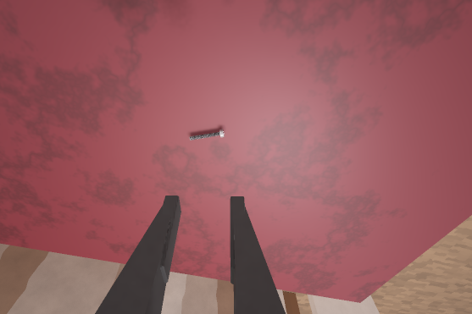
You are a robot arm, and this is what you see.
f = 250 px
gripper approach offset of the bolt ... 11.7 centimetres
sideways alignment to pixel (441, 178) ... 24.3 centimetres to the right
end effector to pixel (441, 178) axial ... 12.5 centimetres
pixel (412, 81) left-right offset relative to the gripper ... 16.6 centimetres to the right
